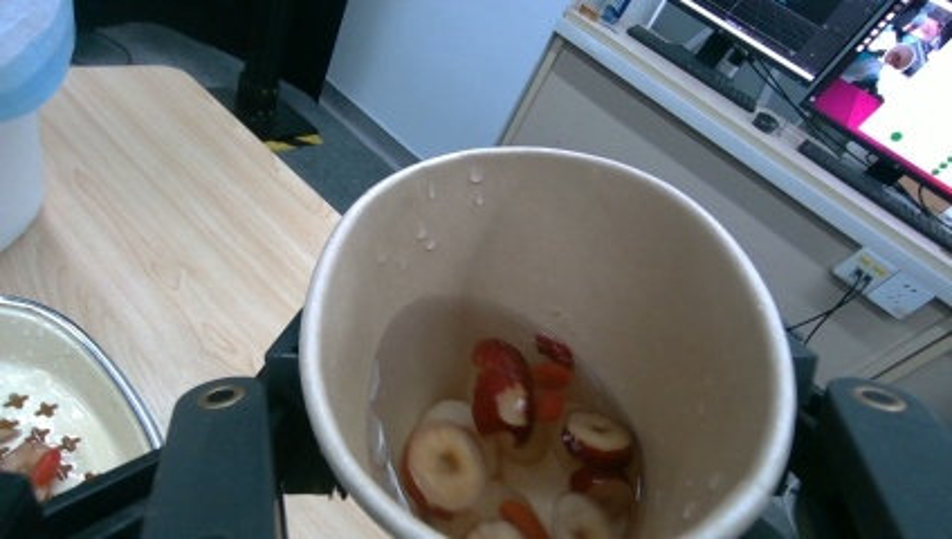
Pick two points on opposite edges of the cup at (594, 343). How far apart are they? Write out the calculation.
True size ~ 7.1 cm
Opposite edges: (299, 343), (786, 343)
Size in pixels = 786 - 299 = 487 px
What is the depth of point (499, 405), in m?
0.111
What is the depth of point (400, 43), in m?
1.589
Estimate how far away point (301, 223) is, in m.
0.490
